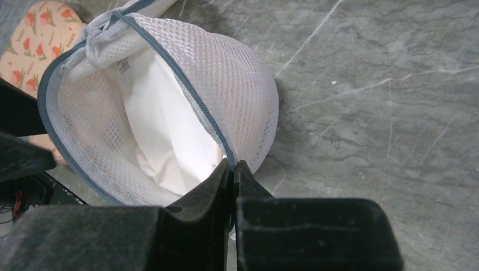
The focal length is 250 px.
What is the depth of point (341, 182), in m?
0.217
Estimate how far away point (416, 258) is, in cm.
19.0
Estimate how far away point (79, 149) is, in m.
0.189
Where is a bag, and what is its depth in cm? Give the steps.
Position in the image: (159, 101)
Edges: (52, 139), (262, 60)
Apparent span = sqrt((262 - 52)**2 + (139 - 60)**2) = 224 px
Physical span ~ 17.4 cm
Depth = focal length * physical span / apparent span = 250 * 17.4 / 224 = 19.4 cm
